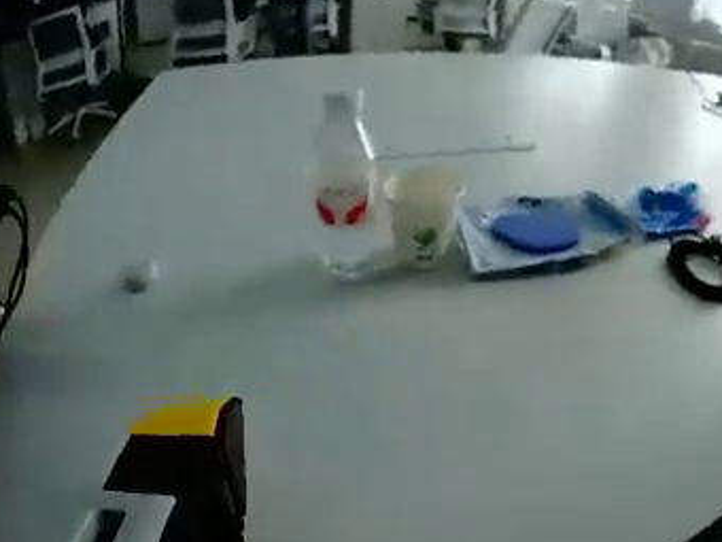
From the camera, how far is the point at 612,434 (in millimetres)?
284

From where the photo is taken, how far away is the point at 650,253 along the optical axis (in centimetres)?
44.1

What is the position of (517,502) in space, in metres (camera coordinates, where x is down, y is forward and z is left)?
(0.156, 0.257, -0.091)

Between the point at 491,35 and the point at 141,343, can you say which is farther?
the point at 491,35

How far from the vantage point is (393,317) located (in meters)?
0.395

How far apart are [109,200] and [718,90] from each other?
1.692 meters

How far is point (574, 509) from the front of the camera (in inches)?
9.69

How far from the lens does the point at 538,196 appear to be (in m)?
0.540

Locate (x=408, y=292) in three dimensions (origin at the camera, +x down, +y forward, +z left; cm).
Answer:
(2.0, 41.8, -4.4)

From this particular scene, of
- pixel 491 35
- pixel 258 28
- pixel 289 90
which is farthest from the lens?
pixel 491 35

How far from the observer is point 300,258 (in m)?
0.459

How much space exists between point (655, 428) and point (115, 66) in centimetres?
389.3

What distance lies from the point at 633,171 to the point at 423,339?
0.479 meters

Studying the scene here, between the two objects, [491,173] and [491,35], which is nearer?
[491,173]

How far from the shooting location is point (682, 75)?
1142 mm

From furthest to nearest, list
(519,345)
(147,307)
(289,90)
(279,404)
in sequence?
(289,90) → (147,307) → (519,345) → (279,404)

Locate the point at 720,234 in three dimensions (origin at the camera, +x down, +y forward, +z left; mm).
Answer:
(-35, 461, -475)

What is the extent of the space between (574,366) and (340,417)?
192 mm

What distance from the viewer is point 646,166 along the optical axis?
0.605 m

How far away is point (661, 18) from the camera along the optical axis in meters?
2.148

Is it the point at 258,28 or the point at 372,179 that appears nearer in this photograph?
the point at 372,179

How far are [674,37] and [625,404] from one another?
2.512 m

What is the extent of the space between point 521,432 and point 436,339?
0.109 m
